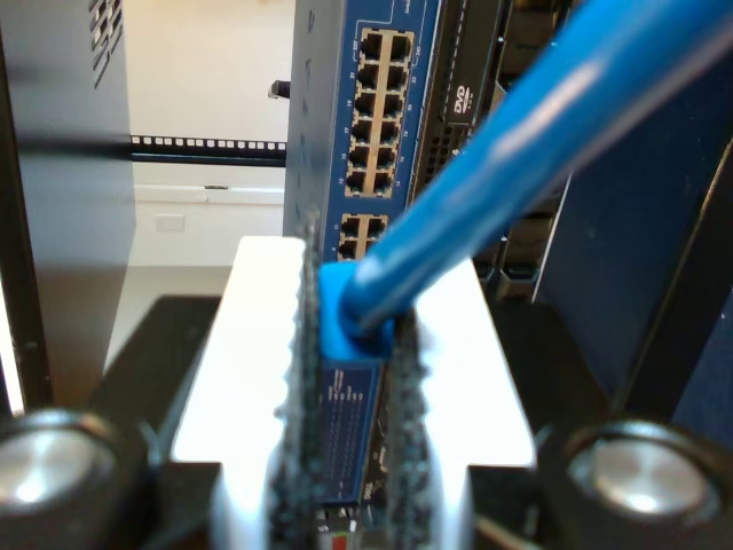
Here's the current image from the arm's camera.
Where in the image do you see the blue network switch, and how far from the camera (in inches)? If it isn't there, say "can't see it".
x=372, y=138, 13.8 inches
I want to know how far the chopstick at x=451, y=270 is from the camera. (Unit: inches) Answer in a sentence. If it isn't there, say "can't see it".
can't see it
